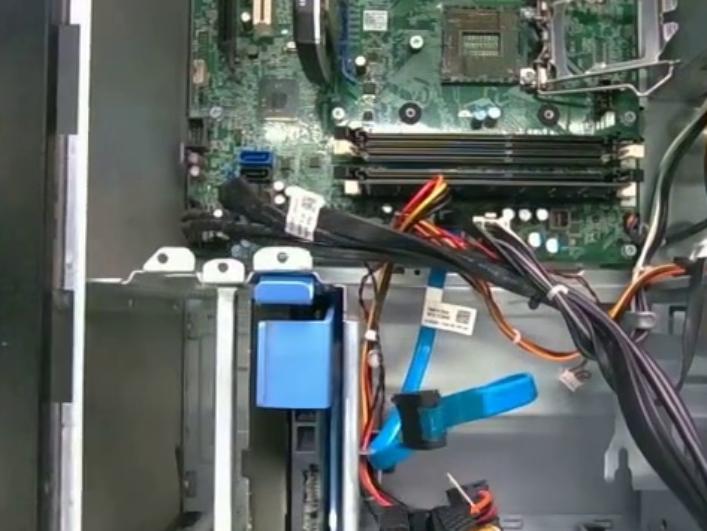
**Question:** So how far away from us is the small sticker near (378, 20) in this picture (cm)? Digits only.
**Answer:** 33.1

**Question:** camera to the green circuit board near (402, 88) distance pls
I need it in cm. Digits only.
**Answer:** 32.6

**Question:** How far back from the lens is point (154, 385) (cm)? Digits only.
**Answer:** 28.5

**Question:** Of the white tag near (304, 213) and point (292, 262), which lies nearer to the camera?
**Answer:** point (292, 262)

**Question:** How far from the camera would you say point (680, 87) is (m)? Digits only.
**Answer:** 0.311

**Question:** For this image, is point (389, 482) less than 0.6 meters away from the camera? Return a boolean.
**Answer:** true

